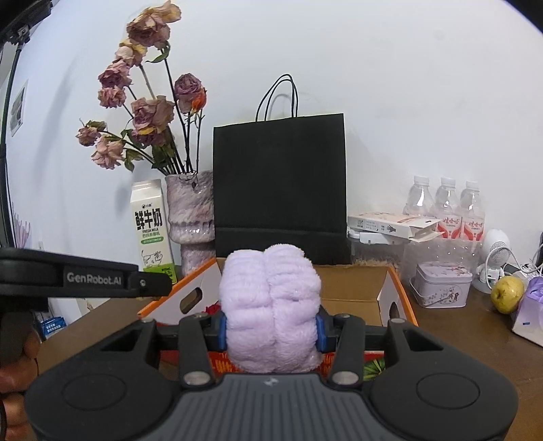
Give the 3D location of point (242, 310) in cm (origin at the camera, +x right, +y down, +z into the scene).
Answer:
(-1.3, 2.8, 10.6)

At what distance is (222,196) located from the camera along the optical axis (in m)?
0.471

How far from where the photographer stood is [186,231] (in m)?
0.496

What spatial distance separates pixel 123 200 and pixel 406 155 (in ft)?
2.613

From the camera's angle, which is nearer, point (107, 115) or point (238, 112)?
point (238, 112)

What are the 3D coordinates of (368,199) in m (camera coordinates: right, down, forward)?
(0.202, -0.095, 0.496)

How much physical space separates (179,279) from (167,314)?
0.278 meters

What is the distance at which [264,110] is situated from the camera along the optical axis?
504 millimetres

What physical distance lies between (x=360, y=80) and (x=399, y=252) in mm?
360

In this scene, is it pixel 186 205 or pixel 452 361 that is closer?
pixel 452 361

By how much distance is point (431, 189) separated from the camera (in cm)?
44.3

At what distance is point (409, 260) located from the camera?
44.1 cm

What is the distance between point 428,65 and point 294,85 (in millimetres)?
308

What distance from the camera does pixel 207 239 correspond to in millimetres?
504

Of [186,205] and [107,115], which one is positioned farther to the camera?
[107,115]

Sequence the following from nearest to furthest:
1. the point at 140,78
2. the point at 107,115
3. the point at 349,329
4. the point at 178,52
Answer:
the point at 349,329, the point at 178,52, the point at 140,78, the point at 107,115

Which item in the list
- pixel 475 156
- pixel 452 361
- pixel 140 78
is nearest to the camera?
pixel 452 361

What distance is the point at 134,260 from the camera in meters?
0.754

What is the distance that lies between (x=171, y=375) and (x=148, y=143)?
15.45 inches

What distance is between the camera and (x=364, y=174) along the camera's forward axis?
1.587ft

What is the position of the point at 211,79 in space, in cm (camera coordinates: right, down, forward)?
(-14.8, -40.8, 51.3)

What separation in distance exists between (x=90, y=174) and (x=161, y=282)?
878 mm

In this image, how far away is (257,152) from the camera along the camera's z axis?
42.9cm
